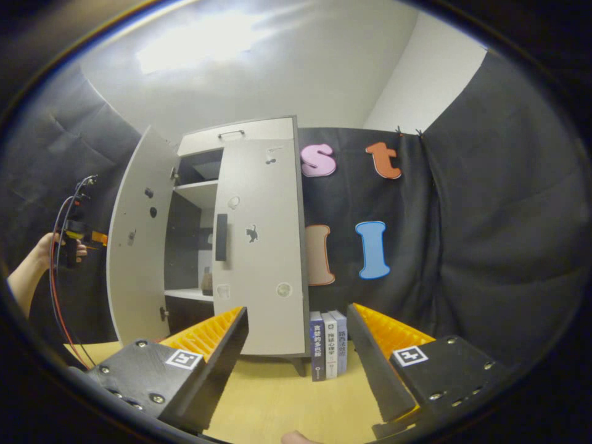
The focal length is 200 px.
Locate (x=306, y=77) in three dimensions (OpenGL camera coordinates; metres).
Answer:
(0.107, 1.621, -1.447)

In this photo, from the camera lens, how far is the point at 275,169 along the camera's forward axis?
2.085 feet

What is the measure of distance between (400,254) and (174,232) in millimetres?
1031

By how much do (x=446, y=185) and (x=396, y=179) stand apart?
11.67 inches

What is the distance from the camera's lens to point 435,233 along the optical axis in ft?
2.839

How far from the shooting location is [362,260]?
0.882 meters

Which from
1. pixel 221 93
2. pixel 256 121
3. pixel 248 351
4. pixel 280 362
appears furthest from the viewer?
pixel 221 93

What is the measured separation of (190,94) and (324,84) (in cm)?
136.8

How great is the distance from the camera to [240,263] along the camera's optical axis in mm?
533

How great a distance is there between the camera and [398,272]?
85.5cm

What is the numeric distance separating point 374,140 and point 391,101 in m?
0.961

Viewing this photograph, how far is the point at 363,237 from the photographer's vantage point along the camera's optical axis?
2.970ft

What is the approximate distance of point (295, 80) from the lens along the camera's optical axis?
4.854 ft

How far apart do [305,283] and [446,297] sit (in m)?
0.823

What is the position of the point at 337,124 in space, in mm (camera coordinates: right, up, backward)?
(526, 1397, -2185)

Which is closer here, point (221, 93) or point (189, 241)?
point (189, 241)

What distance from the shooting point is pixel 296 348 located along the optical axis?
43.9cm

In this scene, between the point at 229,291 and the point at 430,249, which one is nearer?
the point at 229,291

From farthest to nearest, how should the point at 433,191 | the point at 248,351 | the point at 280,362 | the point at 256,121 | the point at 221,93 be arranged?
the point at 221,93
the point at 433,191
the point at 256,121
the point at 280,362
the point at 248,351

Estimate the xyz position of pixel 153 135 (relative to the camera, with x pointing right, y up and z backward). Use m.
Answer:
(-0.500, 0.350, -0.494)

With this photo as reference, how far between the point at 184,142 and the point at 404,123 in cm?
157.3

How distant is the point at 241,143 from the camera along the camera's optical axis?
0.686 m

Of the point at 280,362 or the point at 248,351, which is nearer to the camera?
the point at 248,351
